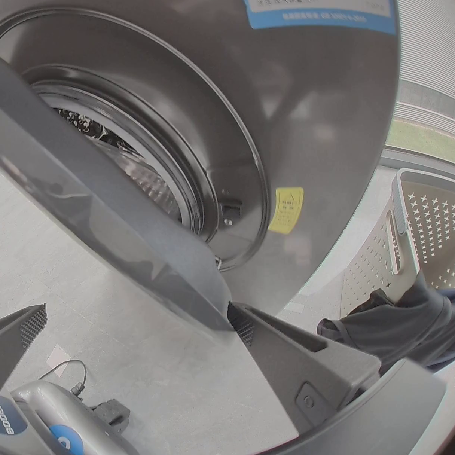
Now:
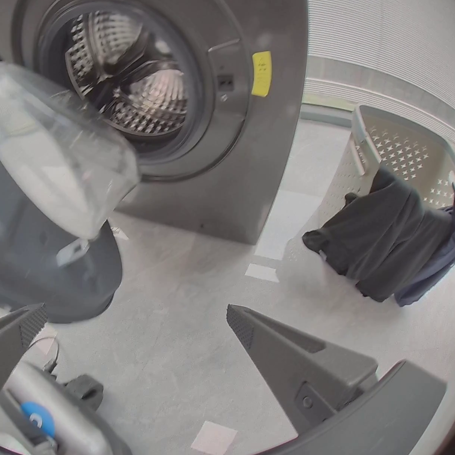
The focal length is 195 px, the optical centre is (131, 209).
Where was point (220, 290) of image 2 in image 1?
[222, 369]
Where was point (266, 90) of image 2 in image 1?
[289, 229]
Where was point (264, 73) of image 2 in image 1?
[289, 212]
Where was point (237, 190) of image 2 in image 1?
[244, 292]
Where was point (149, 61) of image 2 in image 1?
hidden
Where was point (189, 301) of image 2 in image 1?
[189, 376]
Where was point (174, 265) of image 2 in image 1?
[177, 337]
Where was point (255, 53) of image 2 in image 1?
[281, 187]
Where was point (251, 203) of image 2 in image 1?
[260, 302]
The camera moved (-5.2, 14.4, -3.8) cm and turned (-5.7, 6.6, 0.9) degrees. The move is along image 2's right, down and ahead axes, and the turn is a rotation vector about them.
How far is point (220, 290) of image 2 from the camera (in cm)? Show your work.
Match in image 1: (222, 369)
Lens distortion: too large to triangulate
Depth by eye ~ 48.8 cm
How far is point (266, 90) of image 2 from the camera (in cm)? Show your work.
Match in image 1: (289, 229)
Lens distortion: too large to triangulate
Depth by eye ~ 18.4 cm
